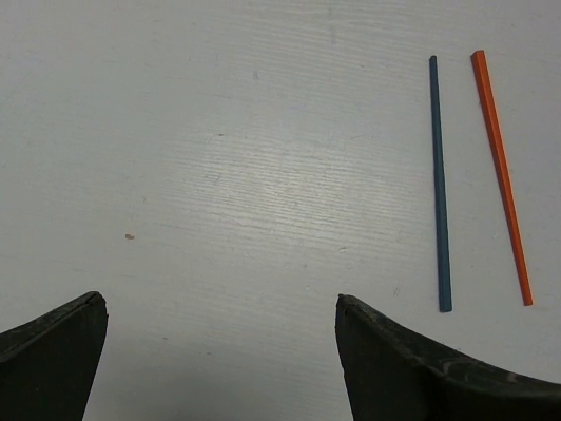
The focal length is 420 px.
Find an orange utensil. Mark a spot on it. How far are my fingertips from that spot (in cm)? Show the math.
Where the fingertips would meet: pixel (218, 303), depth ≈ 14.9 cm
Orange utensil: pixel (479, 62), depth ≈ 29.8 cm
Ahead = object depth - fingertip depth = 29.8 - 14.9 = 14.9 cm
Right of the fingertips ≈ 18.4 cm
Down from the fingertips ≈ -15.8 cm
Distance = √(ahead² + right² + down²) = √(14.9² + 18.4² + (-15.8)²) = 28.5 cm
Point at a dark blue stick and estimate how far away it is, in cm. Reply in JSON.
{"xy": [439, 173], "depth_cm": 30.0}
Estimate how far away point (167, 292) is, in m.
0.307
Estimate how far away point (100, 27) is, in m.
0.315
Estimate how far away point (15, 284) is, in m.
0.311
